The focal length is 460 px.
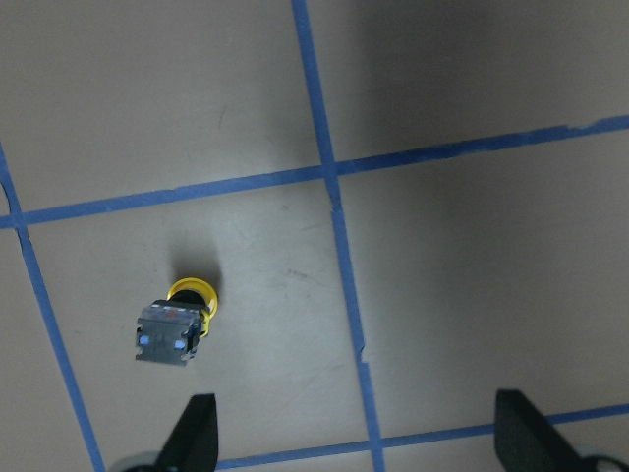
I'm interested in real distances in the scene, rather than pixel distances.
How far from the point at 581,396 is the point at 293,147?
0.317 metres

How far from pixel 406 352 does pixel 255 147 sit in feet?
0.670

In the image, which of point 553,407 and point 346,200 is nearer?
point 346,200

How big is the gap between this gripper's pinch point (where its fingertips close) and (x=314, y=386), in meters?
0.233

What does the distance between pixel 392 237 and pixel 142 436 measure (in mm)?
275

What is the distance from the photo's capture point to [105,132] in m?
0.334

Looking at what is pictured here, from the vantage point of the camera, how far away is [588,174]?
1.112 feet

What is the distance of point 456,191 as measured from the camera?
0.342 m

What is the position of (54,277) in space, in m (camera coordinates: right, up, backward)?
(-0.209, -0.032, -0.361)

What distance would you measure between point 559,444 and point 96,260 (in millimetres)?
340

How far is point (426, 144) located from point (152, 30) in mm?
209

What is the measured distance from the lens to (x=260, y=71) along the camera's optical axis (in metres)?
0.323

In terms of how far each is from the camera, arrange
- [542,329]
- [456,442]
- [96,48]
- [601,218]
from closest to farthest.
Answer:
1. [96,48]
2. [601,218]
3. [542,329]
4. [456,442]

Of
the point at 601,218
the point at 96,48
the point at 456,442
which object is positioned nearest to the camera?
the point at 96,48

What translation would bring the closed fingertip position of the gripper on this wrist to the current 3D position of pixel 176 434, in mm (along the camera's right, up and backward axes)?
(-50, 6, 40)

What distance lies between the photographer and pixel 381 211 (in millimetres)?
347

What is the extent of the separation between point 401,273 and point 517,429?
0.762 feet

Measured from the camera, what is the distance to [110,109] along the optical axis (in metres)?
0.330

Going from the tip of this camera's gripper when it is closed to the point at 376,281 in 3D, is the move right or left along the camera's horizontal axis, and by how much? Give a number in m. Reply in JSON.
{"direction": "right", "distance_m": 0.035}

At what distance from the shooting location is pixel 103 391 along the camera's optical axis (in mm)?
385

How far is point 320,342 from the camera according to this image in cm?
37.3

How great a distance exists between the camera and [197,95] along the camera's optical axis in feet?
1.075

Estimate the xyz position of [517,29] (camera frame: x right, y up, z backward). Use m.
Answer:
(0.139, 0.145, -0.315)

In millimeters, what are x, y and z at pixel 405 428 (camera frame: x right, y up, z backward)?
(76, -164, -392)

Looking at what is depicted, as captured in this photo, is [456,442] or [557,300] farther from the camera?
[456,442]

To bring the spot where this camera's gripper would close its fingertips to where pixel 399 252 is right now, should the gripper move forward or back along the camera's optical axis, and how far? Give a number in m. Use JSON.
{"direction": "forward", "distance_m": 0.194}

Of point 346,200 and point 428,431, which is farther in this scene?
point 428,431
